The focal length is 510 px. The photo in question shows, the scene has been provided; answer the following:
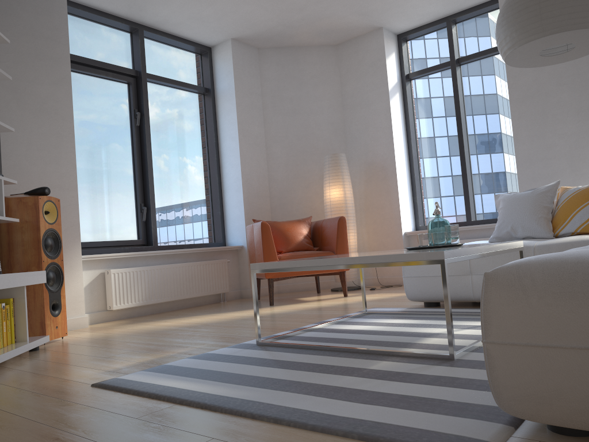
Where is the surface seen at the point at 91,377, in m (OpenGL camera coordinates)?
(-0.92, -0.71, -2.32)

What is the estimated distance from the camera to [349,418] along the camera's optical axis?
1.44 meters

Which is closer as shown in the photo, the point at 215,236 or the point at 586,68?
the point at 586,68

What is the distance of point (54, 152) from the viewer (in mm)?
4180

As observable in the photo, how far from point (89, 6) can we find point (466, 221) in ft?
14.7

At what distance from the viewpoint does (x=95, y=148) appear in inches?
196

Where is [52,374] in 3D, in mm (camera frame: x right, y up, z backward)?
(-1165, -737, -2451)

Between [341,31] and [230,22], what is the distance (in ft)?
4.38

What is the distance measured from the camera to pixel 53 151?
13.7 feet

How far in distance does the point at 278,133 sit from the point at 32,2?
2.91m

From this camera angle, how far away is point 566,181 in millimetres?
4733

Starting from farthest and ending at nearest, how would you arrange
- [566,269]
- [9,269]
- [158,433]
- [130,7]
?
1. [130,7]
2. [9,269]
3. [158,433]
4. [566,269]

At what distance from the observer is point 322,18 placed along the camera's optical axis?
5583mm

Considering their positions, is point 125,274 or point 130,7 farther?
point 130,7

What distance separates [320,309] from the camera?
416 centimetres

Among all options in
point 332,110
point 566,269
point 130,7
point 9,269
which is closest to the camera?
point 566,269

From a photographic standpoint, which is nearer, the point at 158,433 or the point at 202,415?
the point at 158,433

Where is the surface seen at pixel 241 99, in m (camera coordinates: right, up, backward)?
(-0.61, 1.42, -5.95)

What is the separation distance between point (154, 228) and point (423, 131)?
3319 mm

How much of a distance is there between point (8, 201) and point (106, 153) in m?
1.68

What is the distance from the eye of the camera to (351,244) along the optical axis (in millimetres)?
5692

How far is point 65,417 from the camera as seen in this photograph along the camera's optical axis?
5.64ft

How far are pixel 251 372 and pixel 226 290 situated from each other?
348cm
